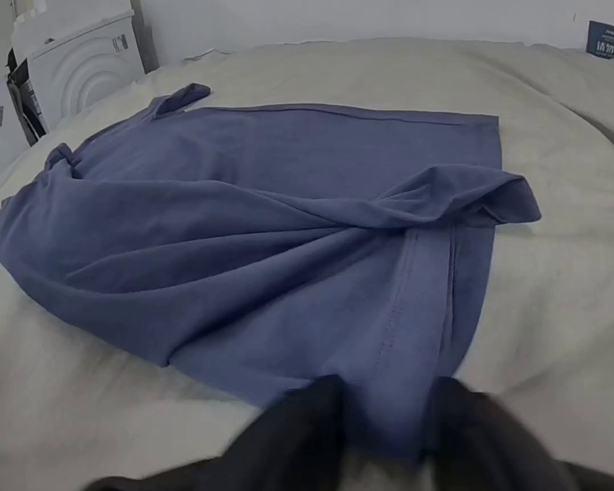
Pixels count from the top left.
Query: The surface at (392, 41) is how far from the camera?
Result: 66.4 cm
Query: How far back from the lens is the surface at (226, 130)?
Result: 33.4 cm
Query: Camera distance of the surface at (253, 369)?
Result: 13.1 cm
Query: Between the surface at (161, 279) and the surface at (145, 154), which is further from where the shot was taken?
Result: The surface at (145, 154)
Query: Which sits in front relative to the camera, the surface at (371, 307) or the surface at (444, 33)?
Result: The surface at (371, 307)
